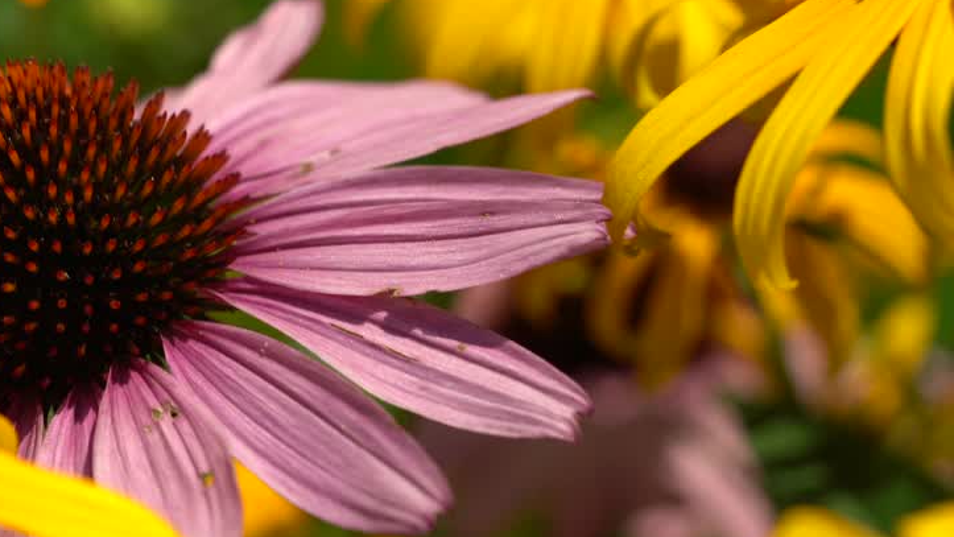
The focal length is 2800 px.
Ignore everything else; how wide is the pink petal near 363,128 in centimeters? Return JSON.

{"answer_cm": 1}

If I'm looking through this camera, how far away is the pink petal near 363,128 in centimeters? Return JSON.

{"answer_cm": 30}

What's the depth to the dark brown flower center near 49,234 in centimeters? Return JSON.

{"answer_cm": 28}

